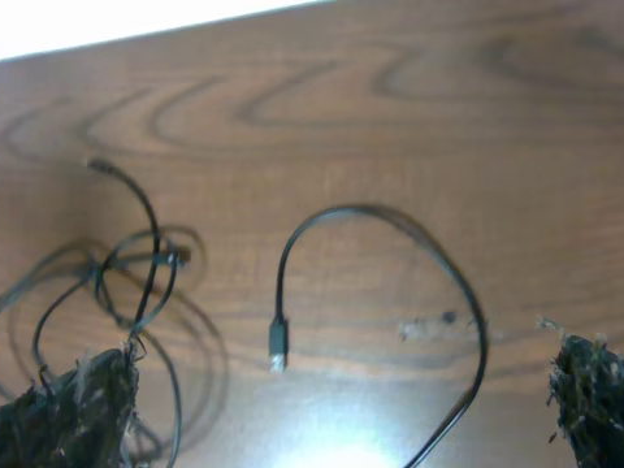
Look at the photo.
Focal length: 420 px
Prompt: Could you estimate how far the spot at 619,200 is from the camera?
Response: 30.6 cm.

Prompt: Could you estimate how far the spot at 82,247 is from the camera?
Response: 45.6 cm.

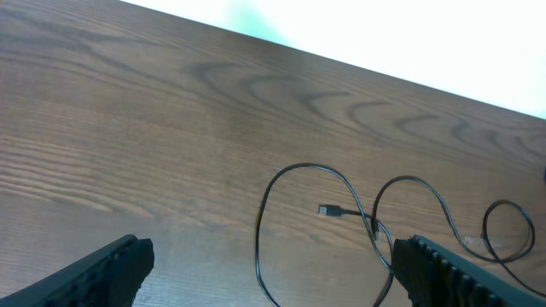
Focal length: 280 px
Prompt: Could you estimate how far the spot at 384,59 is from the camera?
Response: 53.6 cm.

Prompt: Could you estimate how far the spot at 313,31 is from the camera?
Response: 49.3 cm.

